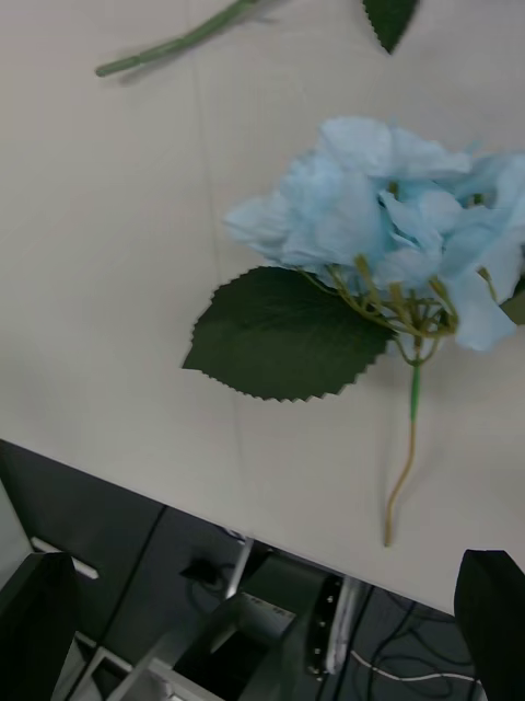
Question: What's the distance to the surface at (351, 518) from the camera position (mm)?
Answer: approximately 362 millimeters

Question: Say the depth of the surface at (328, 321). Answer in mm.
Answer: approximately 195 millimeters

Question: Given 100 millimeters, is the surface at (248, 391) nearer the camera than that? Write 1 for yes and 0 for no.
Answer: 0

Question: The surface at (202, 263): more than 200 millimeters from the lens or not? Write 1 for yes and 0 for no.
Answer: 1

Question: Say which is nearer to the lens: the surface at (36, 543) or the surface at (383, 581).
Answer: the surface at (383, 581)

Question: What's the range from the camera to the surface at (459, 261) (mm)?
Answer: approximately 148 millimeters

